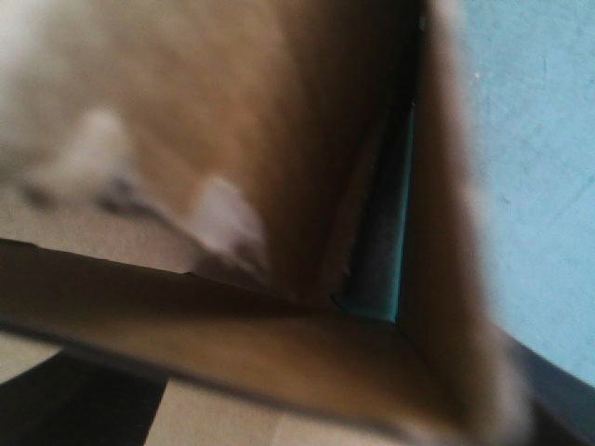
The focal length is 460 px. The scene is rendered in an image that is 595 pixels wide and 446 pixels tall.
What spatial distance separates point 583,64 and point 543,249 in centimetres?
8.6

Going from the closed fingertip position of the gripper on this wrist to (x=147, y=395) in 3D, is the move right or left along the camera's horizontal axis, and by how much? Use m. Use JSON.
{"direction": "left", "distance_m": 0.034}

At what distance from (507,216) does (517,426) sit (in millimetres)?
142

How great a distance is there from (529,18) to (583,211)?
9.2cm

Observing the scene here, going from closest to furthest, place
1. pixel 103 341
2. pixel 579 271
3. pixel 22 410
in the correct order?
pixel 22 410 → pixel 103 341 → pixel 579 271

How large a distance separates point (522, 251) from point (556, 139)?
52mm

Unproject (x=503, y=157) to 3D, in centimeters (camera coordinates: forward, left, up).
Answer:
(20.8, -9.3, 2.0)

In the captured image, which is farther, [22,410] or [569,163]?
[569,163]

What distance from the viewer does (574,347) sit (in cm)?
19.2

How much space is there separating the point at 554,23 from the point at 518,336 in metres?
0.142

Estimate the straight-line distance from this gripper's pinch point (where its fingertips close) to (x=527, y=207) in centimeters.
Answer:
13.2

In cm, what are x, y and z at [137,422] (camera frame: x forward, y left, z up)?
(9.8, 3.4, -4.7)

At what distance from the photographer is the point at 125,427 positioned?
92mm

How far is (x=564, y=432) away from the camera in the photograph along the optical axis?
0.064 metres

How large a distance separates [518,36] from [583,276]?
111 mm

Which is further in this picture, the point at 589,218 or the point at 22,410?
the point at 589,218

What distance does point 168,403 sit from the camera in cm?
20.1

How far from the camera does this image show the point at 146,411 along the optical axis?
4.08 inches

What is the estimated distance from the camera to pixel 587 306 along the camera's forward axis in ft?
0.635

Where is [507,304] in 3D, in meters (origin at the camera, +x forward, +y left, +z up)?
(0.198, -0.090, -0.044)

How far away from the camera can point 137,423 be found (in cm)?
9.8

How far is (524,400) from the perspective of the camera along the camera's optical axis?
0.247 ft

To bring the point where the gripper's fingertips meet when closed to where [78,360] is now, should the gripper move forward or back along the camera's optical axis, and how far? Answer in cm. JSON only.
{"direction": "back", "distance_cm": 4.0}

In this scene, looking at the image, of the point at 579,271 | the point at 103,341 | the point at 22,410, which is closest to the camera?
the point at 22,410

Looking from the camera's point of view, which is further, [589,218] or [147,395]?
[589,218]

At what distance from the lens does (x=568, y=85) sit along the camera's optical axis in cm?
20.8

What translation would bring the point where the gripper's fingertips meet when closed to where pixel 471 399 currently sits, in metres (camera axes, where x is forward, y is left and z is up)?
(-0.027, -0.035, -0.008)
